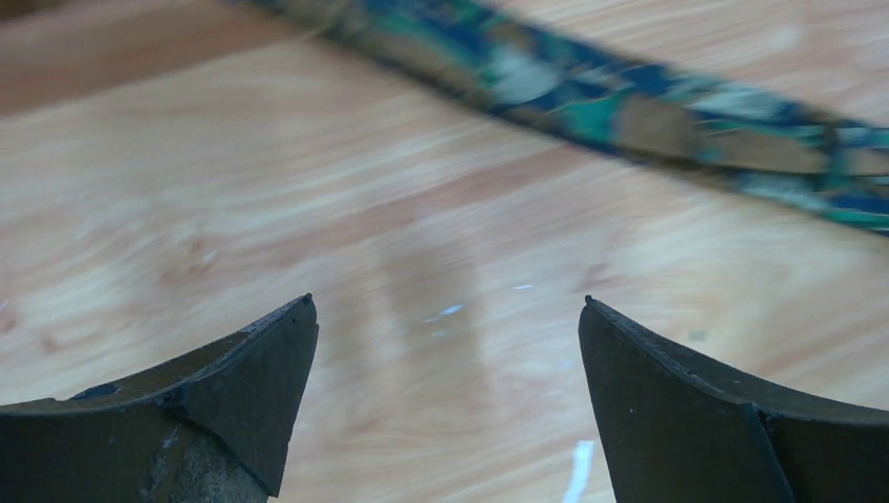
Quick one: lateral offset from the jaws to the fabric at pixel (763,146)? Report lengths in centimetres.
16.2 centimetres right
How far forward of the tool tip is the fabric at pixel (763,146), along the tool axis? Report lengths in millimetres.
110 millimetres
